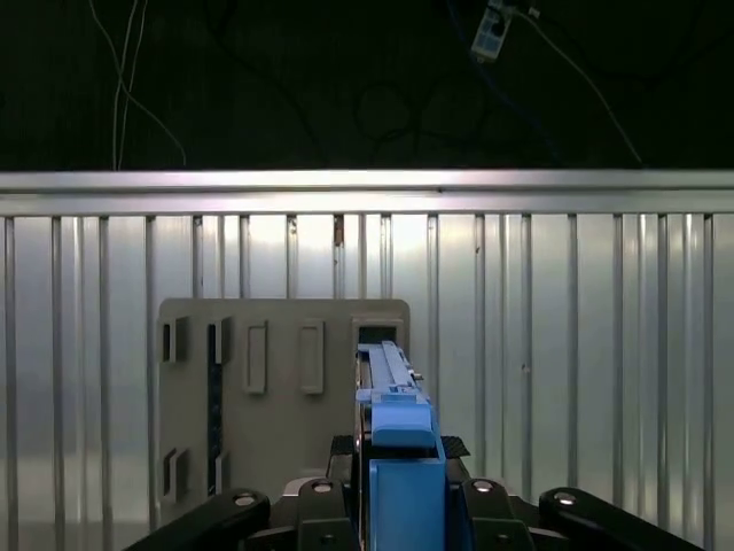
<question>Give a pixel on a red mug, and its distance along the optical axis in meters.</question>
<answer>I can't answer that: there isn't a red mug in the photo.</answer>
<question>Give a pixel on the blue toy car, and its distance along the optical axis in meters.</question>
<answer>I don't see a blue toy car.</answer>
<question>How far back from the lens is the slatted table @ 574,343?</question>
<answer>0.39 meters</answer>
